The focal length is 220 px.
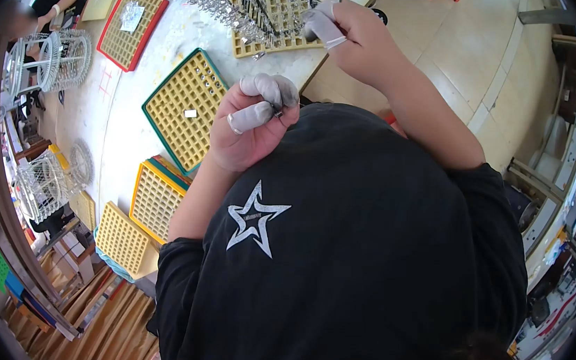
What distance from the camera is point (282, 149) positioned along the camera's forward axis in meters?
0.25

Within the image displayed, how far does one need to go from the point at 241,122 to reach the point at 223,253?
0.401ft

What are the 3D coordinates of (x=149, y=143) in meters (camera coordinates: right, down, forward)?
(-0.471, -0.122, 0.610)

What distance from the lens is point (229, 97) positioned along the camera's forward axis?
0.632 feet

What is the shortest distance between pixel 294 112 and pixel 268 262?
13.0 centimetres

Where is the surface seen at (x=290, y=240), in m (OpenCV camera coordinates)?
(0.002, 0.052, 0.178)

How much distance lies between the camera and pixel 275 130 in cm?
22.3

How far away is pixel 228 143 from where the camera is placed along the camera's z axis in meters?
0.19

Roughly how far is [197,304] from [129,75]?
2.429ft

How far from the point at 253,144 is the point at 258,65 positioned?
14.34 inches

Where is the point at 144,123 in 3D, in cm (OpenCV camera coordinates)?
(-47.3, -18.3, 57.2)

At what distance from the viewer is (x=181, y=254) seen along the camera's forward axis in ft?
0.83

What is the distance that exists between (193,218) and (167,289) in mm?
102

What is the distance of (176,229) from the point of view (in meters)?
0.28

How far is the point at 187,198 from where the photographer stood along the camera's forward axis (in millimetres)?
272

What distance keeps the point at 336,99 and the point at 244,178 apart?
1.13 meters

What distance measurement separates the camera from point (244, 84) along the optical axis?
7.16 inches

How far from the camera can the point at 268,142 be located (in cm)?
22.9
